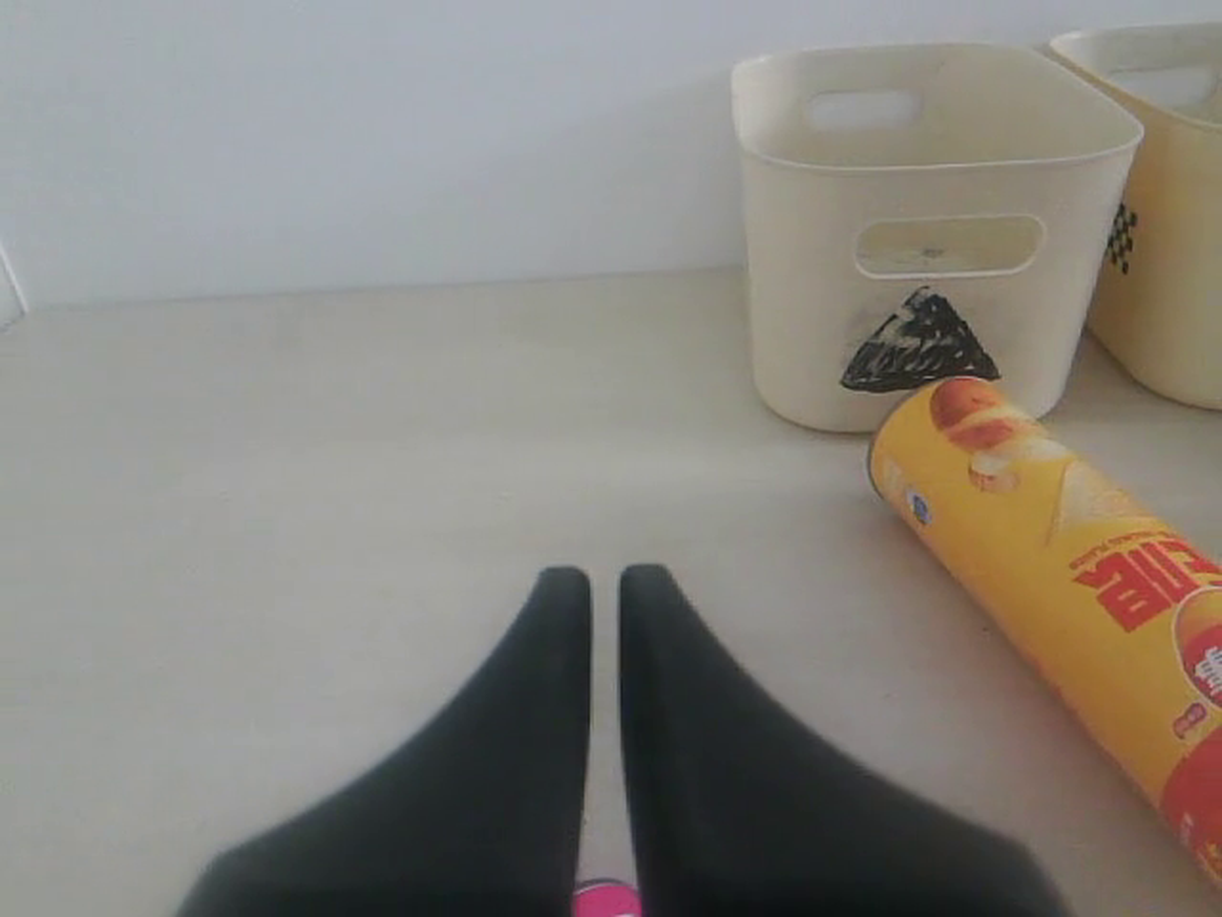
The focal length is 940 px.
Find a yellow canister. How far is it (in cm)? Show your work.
Position in the image: (1070, 572)
Opposite edges: (1035, 667), (1184, 539)
Apparent size = sqrt((1184 - 1035)**2 + (667 - 539)**2) = 196 px
Real size ~ 6.2 cm
Depth = focal length * real size / apparent size = 940 * 6.2 / 196 = 29.7 cm
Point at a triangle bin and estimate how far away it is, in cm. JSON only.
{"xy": [936, 190], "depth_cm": 39.7}
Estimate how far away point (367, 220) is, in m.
0.669
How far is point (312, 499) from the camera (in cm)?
47.9
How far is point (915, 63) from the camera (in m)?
0.593
